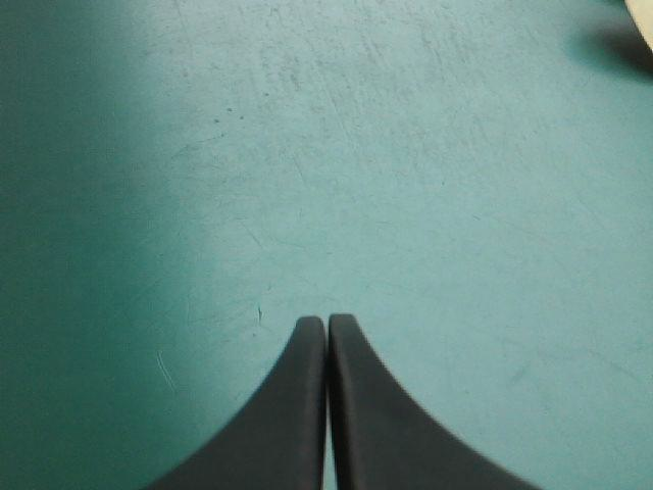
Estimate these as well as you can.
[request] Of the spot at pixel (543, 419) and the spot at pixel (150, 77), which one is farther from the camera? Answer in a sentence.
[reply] Seen from the camera, of the spot at pixel (150, 77) and the spot at pixel (543, 419) the further one is the spot at pixel (150, 77).
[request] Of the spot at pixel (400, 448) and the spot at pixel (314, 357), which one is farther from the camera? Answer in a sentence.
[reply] Seen from the camera, of the spot at pixel (314, 357) and the spot at pixel (400, 448) the further one is the spot at pixel (314, 357).
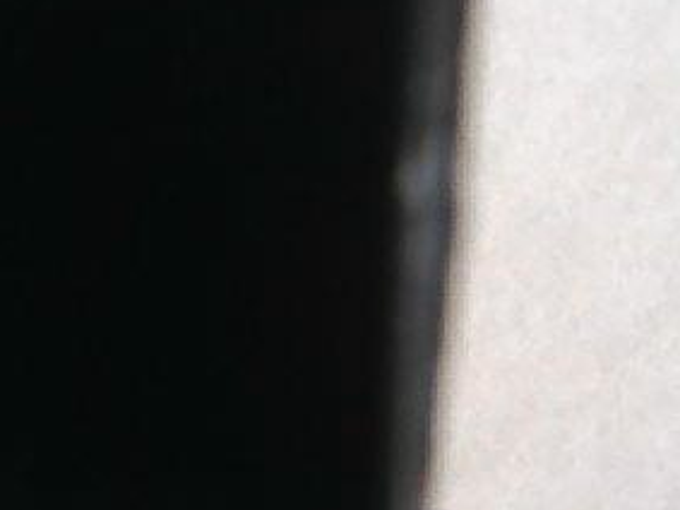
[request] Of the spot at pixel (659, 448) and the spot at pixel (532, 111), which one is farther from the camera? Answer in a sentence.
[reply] Seen from the camera, of the spot at pixel (532, 111) and the spot at pixel (659, 448) the further one is the spot at pixel (659, 448).
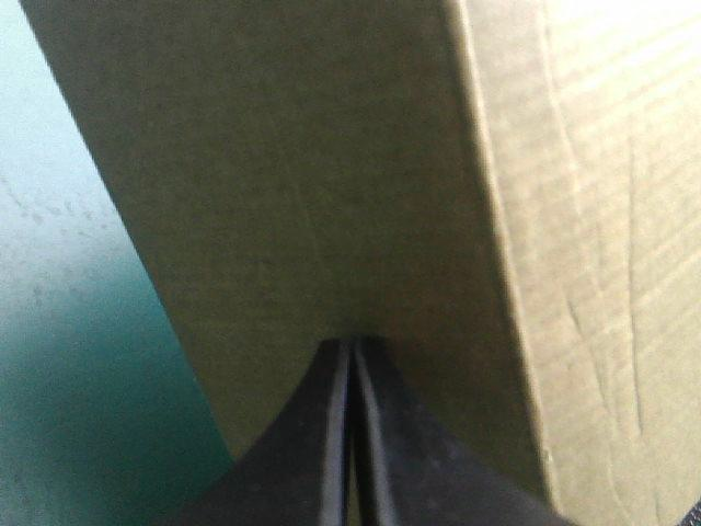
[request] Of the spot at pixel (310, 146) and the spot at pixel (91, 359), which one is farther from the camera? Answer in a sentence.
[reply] Seen from the camera, of the spot at pixel (91, 359) and the spot at pixel (310, 146) the further one is the spot at pixel (91, 359).
